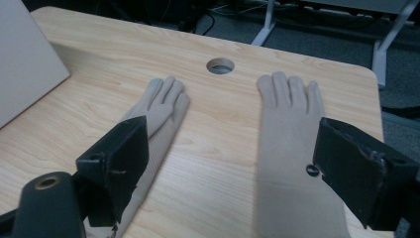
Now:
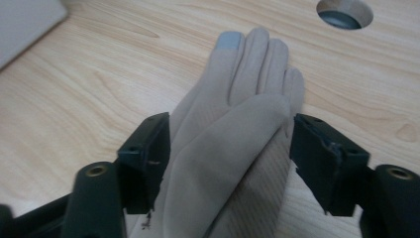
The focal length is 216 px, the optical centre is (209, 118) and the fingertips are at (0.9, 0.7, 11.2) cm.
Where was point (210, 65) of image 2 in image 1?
[143, 95]
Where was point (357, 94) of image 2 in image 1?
[216, 103]
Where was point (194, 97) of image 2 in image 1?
[133, 109]
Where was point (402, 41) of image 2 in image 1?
[245, 78]
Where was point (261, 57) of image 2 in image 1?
[167, 89]
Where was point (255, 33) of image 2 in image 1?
[167, 78]
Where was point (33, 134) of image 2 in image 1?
[49, 133]
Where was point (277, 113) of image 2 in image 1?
[167, 111]
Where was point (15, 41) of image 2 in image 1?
[41, 89]
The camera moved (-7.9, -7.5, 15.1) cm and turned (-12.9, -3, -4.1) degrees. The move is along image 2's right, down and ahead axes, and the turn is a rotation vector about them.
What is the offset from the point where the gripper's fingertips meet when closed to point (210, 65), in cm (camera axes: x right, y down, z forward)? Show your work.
Same point in image 1: (143, 95)
Lens distortion: small
Without the rotation = (143, 95) rotated by (12.9, 3, 4.1) degrees = (156, 40)
Disparity in x = 156 − 210 = -54 px
Pixels from centre = 156 − 209 = -53 px
Depth = (focal length × move right − pixels from centre × move ahead) ÷ disparity = (216 × (-7.9) − (-53) × 15.1) ÷ (-54) = (-1706.4 − (-800.3)) ÷ (-54) = -906.1 ÷ (-54) = 16.8 cm
Right of the camera = (x − centre x) × depth ÷ focal length = (210 − 209) × 16.8 ÷ 216 = 0.1 cm
Down from the camera = (y − centre y) × depth ÷ focal length = (65 − 118) × 16.8 ÷ 216 = -4.1 cm
Offset = (right, down, depth) − fingertips = (0.1, -4.1, 16.8) − (0.9, 0.7, 11.2) = (-0.8, -4.8, 5.6) cm
If I closed now, would that point be between the fingertips? no
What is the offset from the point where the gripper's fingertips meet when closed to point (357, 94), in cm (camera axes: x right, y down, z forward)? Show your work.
Same point in image 1: (216, 103)
Lens distortion: small
Without the rotation = (216, 103) rotated by (12.9, 3, 4.1) degrees = (231, 53)
Disparity in x = 231 − 357 = -126 px
Pixels from centre = 231 − 209 = 22 px
Depth = (focal length × move right − pixels from centre × move ahead) ÷ disparity = (216 × (-7.9) − 22 × 15.1) ÷ (-126) = (-1706.4 − 332.2) ÷ (-126) = -2038.6 ÷ (-126) = 16.2 cm
Right of the camera = (x − centre x) × depth ÷ focal length = (357 − 209) × 16.2 ÷ 216 = 11.1 cm
Down from the camera = (y − centre y) × depth ÷ focal length = (94 − 118) × 16.2 ÷ 216 = -1.8 cm
Offset = (right, down, depth) − fingertips = (11.1, -1.8, 16.2) − (0.9, 0.7, 11.2) = (10.2, -2.5, 5.0) cm
If I closed now, would that point be between the fingertips? no
